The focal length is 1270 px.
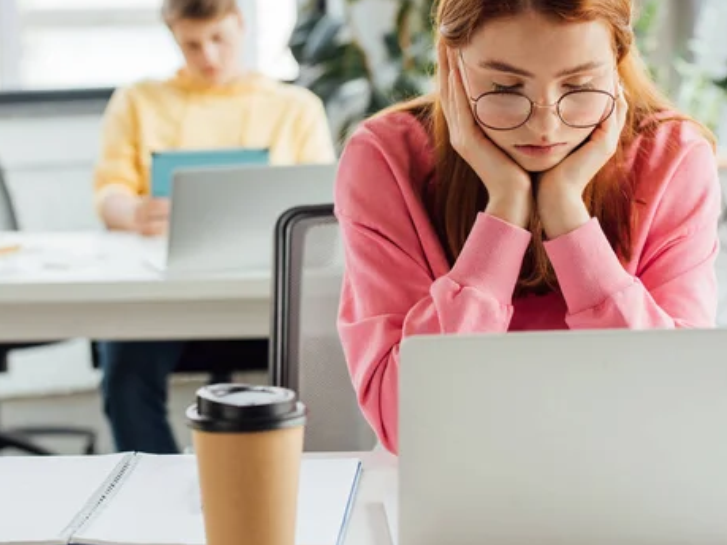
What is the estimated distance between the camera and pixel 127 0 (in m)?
4.21

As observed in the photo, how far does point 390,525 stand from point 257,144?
210 centimetres

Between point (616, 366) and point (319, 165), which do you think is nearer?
point (616, 366)

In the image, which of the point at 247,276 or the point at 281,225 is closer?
the point at 281,225

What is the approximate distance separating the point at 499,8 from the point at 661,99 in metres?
0.32

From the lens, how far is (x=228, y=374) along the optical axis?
9.24 ft

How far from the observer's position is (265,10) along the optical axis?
4.39 meters

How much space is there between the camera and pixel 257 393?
2.65 feet

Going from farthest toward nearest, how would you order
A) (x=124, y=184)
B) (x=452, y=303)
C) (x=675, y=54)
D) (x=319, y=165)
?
1. (x=675, y=54)
2. (x=124, y=184)
3. (x=319, y=165)
4. (x=452, y=303)

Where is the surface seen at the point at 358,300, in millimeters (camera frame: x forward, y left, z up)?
(1320, 5, -29)

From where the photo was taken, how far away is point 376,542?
96 centimetres

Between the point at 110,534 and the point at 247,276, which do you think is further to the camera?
the point at 247,276

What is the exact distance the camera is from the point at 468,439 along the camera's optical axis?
83 cm

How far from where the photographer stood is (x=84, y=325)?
2.20 m

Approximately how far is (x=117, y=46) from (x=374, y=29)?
867mm

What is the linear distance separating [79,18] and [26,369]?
3.84ft

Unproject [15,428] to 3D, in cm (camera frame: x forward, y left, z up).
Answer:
(349, 96, -43)

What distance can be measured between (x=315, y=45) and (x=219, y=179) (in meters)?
1.99

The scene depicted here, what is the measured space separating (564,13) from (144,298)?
3.65ft

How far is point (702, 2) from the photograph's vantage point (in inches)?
142

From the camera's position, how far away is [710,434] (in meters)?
0.85

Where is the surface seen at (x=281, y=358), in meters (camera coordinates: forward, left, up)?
(1.49, 0.10, -0.10)

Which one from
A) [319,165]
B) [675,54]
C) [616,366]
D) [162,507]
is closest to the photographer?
[616,366]
